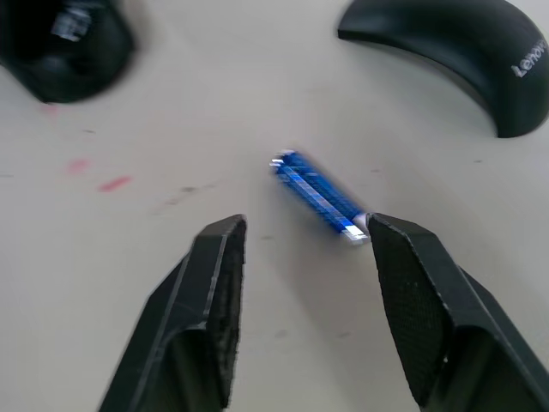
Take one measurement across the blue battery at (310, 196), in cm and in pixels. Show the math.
Actual span ≈ 4.6 cm
Edge pixels: (272, 162), (362, 242)
Apparent span = √((362 - 272)² + (242 - 162)²) = 120 px
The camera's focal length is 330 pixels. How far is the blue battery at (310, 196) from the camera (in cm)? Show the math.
Depth = focal length · actual span / apparent span = 330 · 4.6 / 120 = 12.6 cm
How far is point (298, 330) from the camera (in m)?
0.100
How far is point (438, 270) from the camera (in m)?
0.063
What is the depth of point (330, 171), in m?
0.142
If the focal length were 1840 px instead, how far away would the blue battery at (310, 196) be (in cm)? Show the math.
Depth = focal length · actual span / apparent span = 1840 · 4.6 / 120 = 70.5 cm
